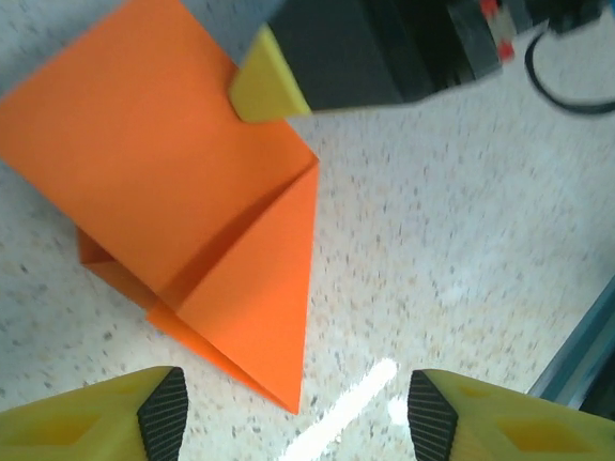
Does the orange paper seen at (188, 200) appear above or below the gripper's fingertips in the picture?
above
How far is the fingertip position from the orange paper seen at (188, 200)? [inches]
4 in
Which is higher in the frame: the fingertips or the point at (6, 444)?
the fingertips
